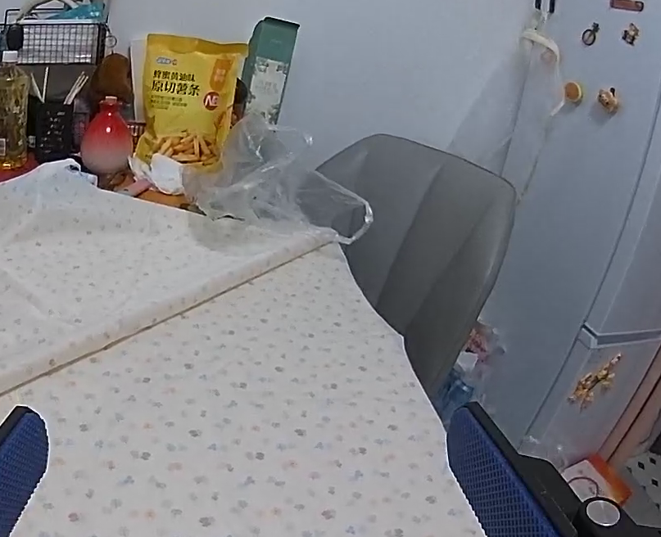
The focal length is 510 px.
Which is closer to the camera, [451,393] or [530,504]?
[530,504]

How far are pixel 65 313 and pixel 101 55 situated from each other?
736 mm

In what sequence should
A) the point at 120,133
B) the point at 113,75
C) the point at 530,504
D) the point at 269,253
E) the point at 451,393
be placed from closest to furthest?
1. the point at 530,504
2. the point at 269,253
3. the point at 120,133
4. the point at 113,75
5. the point at 451,393

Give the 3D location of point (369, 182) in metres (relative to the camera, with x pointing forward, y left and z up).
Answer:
(1.064, -0.086, 0.181)

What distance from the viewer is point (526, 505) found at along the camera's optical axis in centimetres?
7.9

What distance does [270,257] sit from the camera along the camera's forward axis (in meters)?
0.678

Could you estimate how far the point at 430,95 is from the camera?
1.311m

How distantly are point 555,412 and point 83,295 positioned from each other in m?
1.186

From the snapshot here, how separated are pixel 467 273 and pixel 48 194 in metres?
0.686

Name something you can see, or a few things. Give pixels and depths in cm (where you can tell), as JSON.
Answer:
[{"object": "table", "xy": [164, 400], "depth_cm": 40.1}, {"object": "crumpled clear plastic bag", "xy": [274, 183]}, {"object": "yellow snack bag", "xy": [192, 101], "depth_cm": 91.0}]

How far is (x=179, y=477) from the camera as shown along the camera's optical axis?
33.4 centimetres

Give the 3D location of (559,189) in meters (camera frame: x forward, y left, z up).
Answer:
(1.244, -0.622, 0.207)

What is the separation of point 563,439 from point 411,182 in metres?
0.889

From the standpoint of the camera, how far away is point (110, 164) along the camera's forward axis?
861mm

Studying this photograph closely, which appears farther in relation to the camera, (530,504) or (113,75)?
(113,75)

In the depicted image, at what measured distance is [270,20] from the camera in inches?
40.55

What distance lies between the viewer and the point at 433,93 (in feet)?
4.306

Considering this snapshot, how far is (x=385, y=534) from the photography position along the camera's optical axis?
33.3 centimetres
